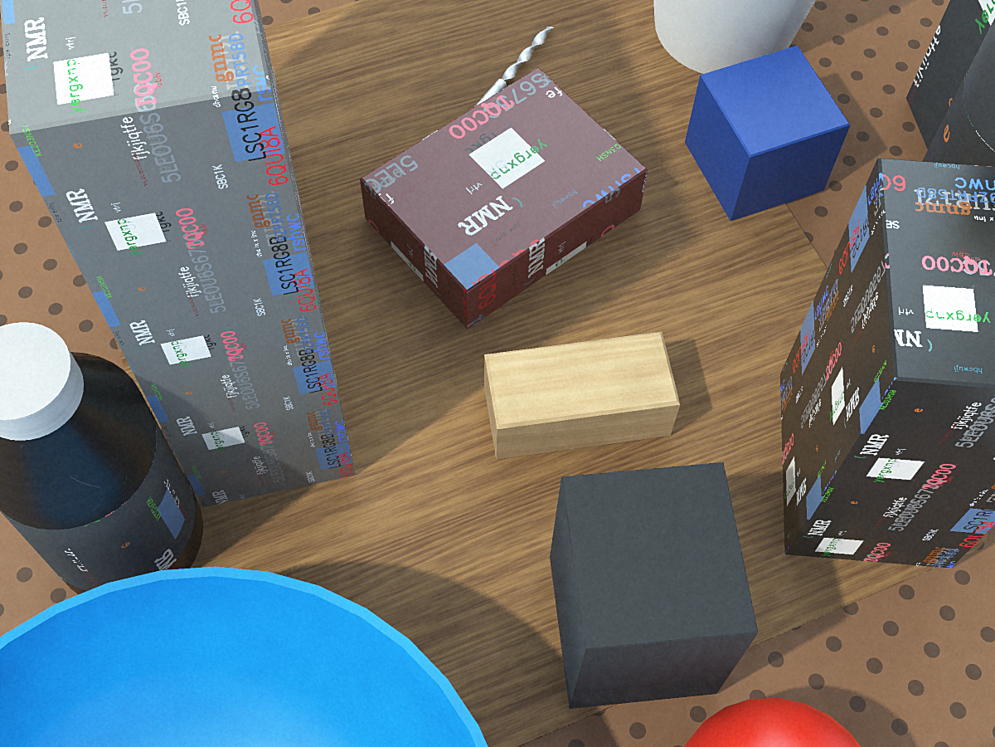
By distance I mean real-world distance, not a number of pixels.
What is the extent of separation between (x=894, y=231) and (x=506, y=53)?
255 millimetres

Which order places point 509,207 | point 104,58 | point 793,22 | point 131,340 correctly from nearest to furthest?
1. point 104,58
2. point 131,340
3. point 509,207
4. point 793,22

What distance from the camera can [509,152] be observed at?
19.62 inches

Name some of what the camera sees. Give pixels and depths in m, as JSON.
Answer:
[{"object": "block", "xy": [580, 394], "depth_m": 0.448}, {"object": "bottle", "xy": [88, 466], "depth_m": 0.359}]

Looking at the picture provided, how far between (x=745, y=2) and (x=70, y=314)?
0.295m

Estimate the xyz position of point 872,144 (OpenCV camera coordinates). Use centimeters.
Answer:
(16.1, -9.8, 54.0)

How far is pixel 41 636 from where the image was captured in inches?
14.67

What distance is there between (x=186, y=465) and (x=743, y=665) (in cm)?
20.2

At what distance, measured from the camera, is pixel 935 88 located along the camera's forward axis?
52.2cm

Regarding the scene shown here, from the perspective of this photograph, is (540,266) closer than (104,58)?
No

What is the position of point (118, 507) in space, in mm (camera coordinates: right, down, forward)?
(-114, 40, 377)

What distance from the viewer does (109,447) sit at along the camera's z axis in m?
0.362

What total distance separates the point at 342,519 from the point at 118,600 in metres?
0.098

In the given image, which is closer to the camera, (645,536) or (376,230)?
(645,536)

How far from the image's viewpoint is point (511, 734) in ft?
1.378

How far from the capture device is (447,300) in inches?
19.34

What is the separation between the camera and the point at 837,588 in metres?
0.445

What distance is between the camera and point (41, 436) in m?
0.348
